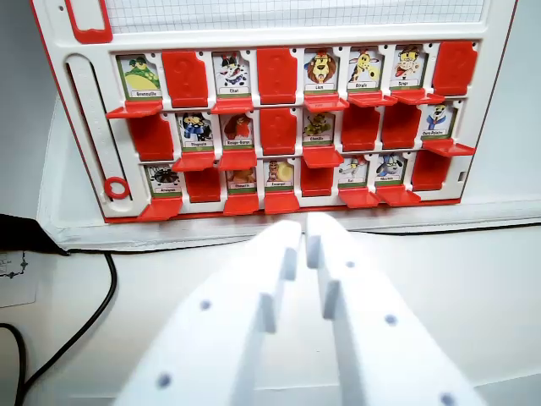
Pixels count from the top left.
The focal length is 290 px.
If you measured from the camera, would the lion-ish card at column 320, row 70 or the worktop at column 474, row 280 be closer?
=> the lion-ish card
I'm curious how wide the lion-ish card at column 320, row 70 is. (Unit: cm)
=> around 2.4 centimeters
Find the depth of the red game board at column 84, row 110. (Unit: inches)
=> around 8.3 inches
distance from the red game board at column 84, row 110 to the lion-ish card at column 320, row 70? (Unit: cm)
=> around 17.2 centimeters
